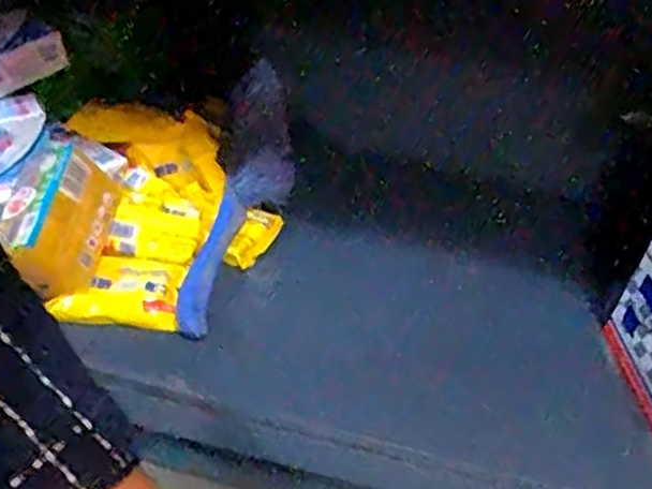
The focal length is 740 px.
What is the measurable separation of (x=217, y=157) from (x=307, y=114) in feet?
0.40

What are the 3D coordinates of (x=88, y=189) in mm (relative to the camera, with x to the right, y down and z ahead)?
(-201, -47, 623)

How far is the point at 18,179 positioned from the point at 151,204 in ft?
0.37

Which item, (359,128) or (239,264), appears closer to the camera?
(359,128)

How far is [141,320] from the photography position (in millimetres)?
620

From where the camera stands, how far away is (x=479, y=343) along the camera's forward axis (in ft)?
2.36

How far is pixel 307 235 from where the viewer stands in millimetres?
716

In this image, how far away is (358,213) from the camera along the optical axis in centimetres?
67.2

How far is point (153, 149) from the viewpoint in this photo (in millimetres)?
717

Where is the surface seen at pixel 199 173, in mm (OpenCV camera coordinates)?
(-122, -69, 712)

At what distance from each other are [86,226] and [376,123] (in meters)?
0.26

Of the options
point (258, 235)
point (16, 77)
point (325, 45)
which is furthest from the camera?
point (258, 235)

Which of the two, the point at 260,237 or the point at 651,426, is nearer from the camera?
the point at 651,426

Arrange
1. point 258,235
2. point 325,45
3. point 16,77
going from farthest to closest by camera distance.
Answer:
1. point 258,235
2. point 16,77
3. point 325,45

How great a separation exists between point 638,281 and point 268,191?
340 millimetres

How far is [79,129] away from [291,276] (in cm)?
25.3

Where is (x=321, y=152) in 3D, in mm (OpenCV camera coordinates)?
(-4, -81, 649)

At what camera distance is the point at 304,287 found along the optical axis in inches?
28.96

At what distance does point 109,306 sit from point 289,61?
253 millimetres

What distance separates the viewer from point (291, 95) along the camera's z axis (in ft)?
2.07

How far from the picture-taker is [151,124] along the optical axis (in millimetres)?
714

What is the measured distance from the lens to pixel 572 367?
67.9 centimetres
